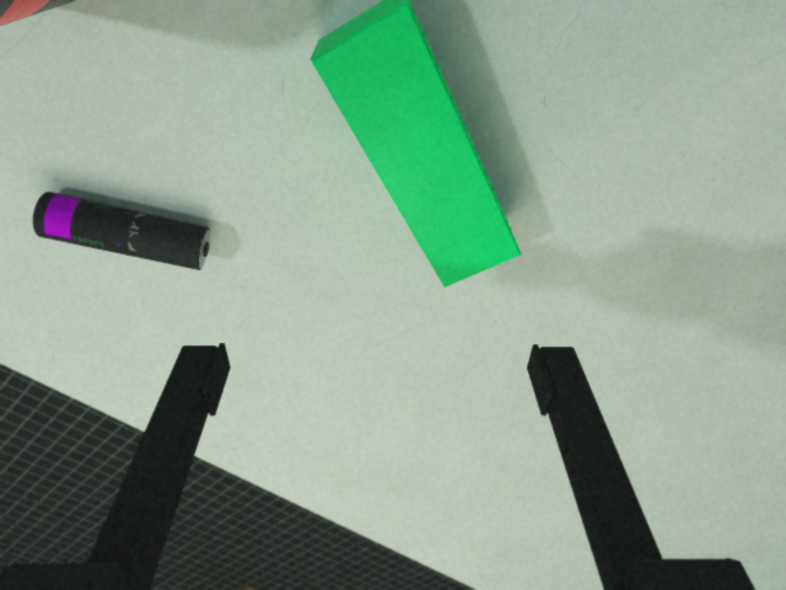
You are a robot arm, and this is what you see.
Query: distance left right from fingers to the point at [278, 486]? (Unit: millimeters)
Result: 81 mm left.
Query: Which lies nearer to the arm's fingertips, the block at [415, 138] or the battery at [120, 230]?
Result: The block.
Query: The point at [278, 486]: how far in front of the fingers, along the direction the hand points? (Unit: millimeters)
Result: 102 mm.
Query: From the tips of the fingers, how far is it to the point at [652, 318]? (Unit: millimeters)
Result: 203 mm.
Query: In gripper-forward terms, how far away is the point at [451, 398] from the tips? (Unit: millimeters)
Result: 105 mm.
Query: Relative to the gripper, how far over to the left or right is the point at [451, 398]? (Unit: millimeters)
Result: 43 mm right.
